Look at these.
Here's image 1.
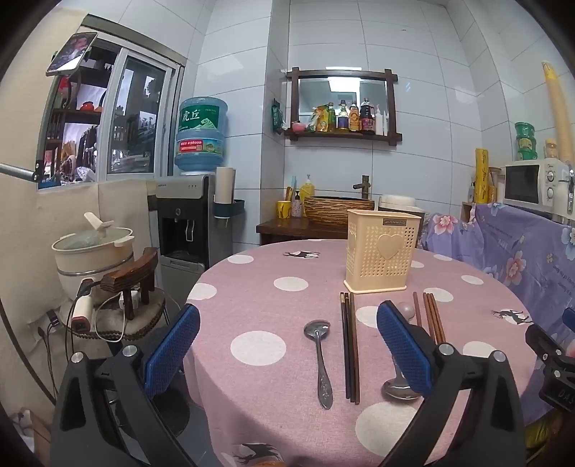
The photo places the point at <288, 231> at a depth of 1.058 m.
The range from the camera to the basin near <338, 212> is 1.013 m.
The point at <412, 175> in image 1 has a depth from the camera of 1.242 m.
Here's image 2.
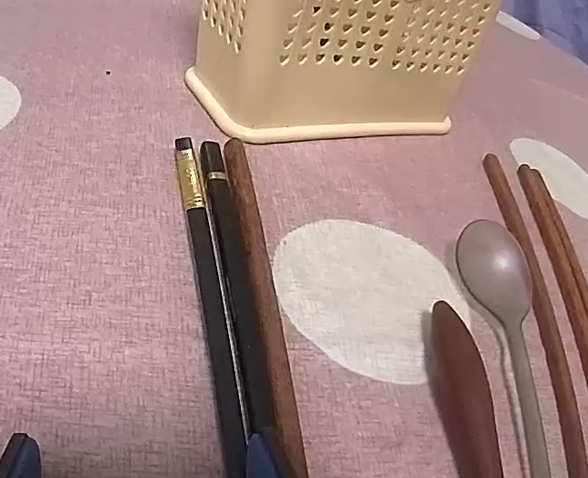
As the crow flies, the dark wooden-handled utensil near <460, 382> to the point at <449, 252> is 0.069 m.
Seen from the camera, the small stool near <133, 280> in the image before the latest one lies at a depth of 0.409 m.
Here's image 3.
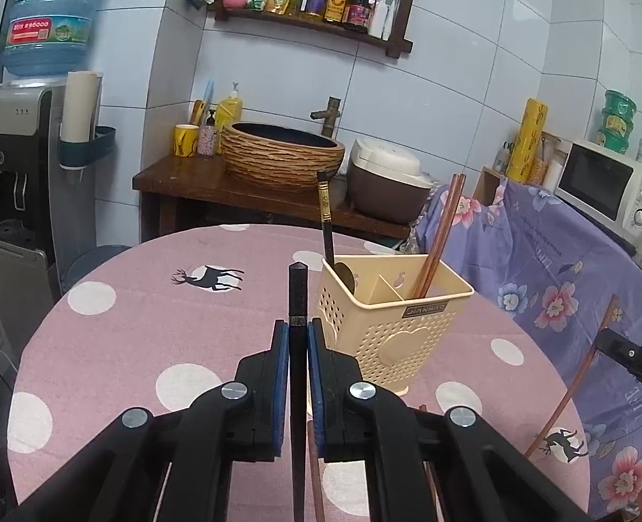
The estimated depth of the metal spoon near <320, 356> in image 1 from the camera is 0.237 m.
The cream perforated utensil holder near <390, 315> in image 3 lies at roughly 0.243 m from the camera.
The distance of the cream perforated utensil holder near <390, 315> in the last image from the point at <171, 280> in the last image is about 0.326 m.
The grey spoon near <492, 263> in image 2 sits 0.196 m from the camera.
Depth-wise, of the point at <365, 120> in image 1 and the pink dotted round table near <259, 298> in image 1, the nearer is the pink dotted round table near <259, 298> in image 1.
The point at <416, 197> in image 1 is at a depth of 1.267 m.
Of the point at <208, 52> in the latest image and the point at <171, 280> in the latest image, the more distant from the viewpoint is the point at <208, 52> in the latest image.
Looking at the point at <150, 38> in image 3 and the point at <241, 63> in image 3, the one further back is the point at <241, 63> in image 3.
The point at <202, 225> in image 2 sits 0.178 m from the camera.
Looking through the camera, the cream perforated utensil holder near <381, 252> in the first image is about 0.385 m away.
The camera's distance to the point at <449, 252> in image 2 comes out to 0.213 m.
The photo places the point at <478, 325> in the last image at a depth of 0.524 m.
